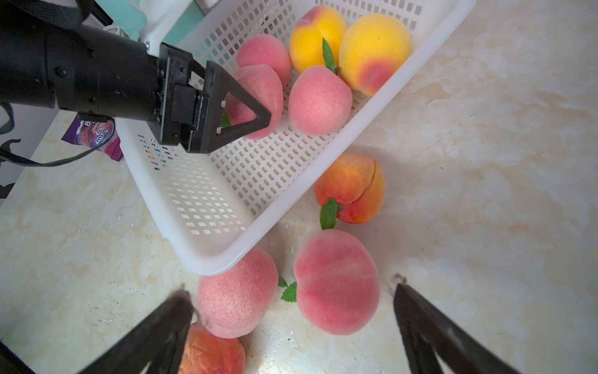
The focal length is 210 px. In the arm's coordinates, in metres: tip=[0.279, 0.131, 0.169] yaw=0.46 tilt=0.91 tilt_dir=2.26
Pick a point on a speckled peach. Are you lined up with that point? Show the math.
Speckled peach: at (238, 291)
Spot straight below the gripper: (323, 291)
Offset right in the image ≈ -0.074 m
Offset up in the image ≈ -0.001 m
Image right, in the arm's axes = (cos(yaw), sin(yaw)) = (cos(0.46), sin(0.46)) = (0.896, 0.444)
Image up, in the arm's axes = (-sin(yaw), cos(yaw)) = (-0.444, 0.896)
Move = offset right * image right + offset up * image up = -0.074 * (0.896, 0.444) + (-0.001) * (-0.444, 0.896) = (-0.066, -0.034) m
Goal = tip + move = (0.279, 0.131) + (-0.066, -0.034) = (0.213, 0.097) m
Length of the move = sqrt((-0.066)^2 + (-0.034)^2) = 0.074 m
Lined up (within 0.02 m)? 0.074 >= 0.02, so no
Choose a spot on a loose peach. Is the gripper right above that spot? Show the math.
Loose peach: at (336, 282)
Spot straight below the gripper: (323, 291)
Offset right in the image ≈ 0.011 m
Offset up in the image ≈ 0.007 m
Image right, in the arm's axes = (cos(yaw), sin(yaw)) = (cos(0.46), sin(0.46)) = (0.896, 0.444)
Image up, in the arm's axes = (-sin(yaw), cos(yaw)) = (-0.444, 0.896)
Move = offset right * image right + offset up * image up = 0.011 * (0.896, 0.444) + 0.007 * (-0.444, 0.896) = (0.007, 0.011) m
Goal = tip + move = (0.279, 0.131) + (0.007, 0.011) = (0.286, 0.142) m
Length of the move = sqrt(0.007^2 + 0.011^2) = 0.013 m
Lined up (within 0.02 m)? 0.013 < 0.02, so yes
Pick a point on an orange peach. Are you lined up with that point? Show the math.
Orange peach: at (351, 189)
Spot straight below the gripper: (323, 291)
Offset right in the image ≈ 0.031 m
Offset up in the image ≈ 0.082 m
Image right, in the arm's axes = (cos(yaw), sin(yaw)) = (cos(0.46), sin(0.46)) = (0.896, 0.444)
Image up, in the arm's axes = (-sin(yaw), cos(yaw)) = (-0.444, 0.896)
Move = offset right * image right + offset up * image up = 0.031 * (0.896, 0.444) + 0.082 * (-0.444, 0.896) = (-0.009, 0.087) m
Goal = tip + move = (0.279, 0.131) + (-0.009, 0.087) = (0.270, 0.218) m
Length of the move = sqrt((-0.009)^2 + 0.087^2) = 0.087 m
Lined up (within 0.02 m)? 0.087 >= 0.02, so no
